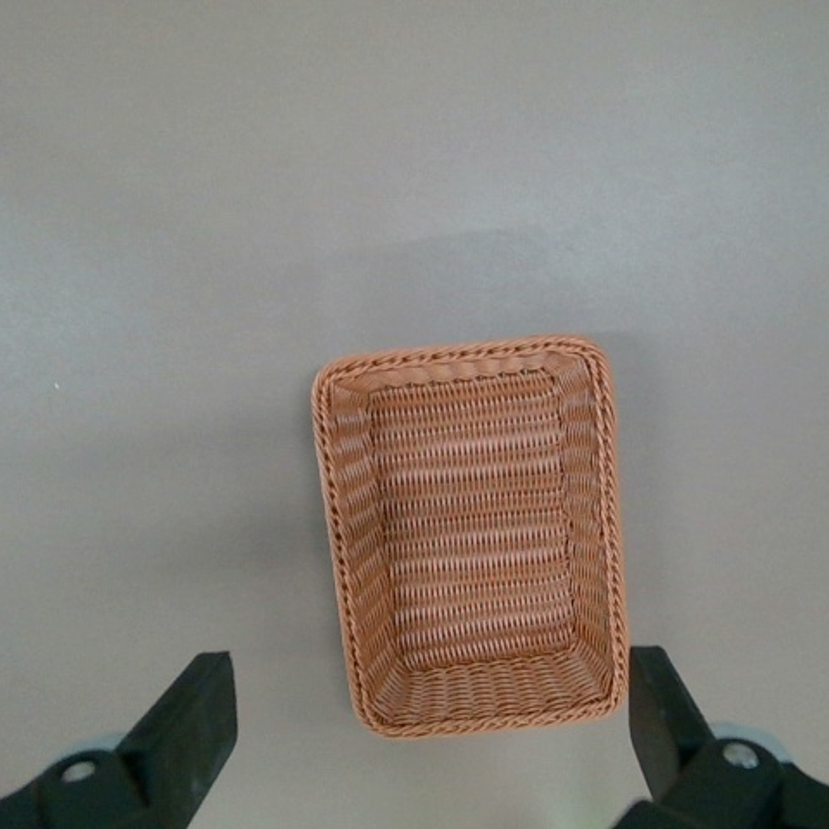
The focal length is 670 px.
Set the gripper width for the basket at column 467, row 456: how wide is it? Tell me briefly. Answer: 238 mm
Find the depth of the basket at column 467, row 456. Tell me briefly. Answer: About 598 mm from the camera.
